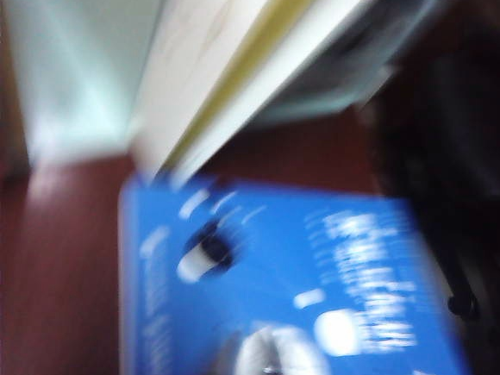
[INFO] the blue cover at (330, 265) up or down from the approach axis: down
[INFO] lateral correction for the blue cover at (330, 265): right
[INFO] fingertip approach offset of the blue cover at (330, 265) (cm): 15.5
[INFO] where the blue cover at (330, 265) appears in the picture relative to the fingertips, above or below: above
